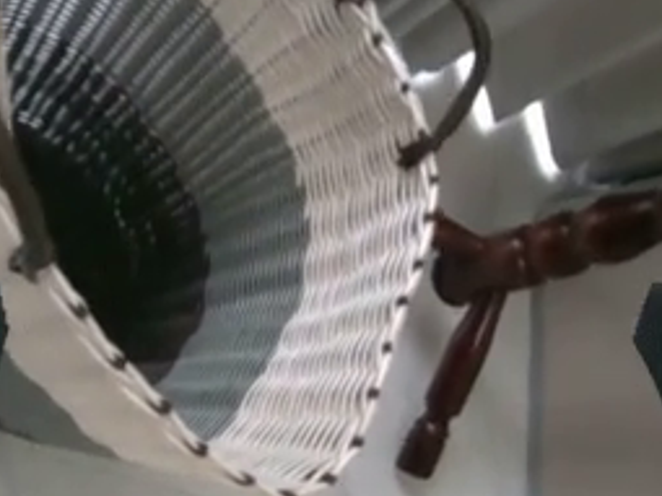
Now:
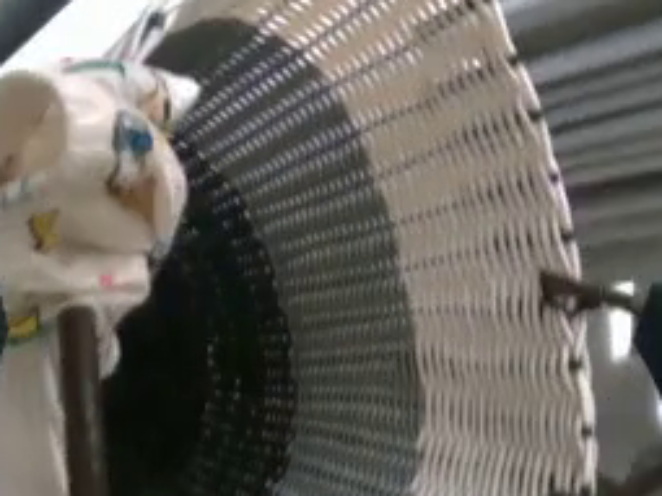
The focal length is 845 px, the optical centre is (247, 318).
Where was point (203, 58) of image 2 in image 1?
out of view
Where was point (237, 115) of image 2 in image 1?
out of view
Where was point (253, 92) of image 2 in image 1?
out of view
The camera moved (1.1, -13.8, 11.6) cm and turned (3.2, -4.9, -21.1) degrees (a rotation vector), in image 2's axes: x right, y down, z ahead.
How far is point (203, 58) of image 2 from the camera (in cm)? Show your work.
Match in image 1: out of view, so can't triangulate
Estimated depth ≈ 60.7 cm
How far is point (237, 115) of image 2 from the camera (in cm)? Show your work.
Match in image 1: out of view, so can't triangulate
Estimated depth ≈ 65.7 cm
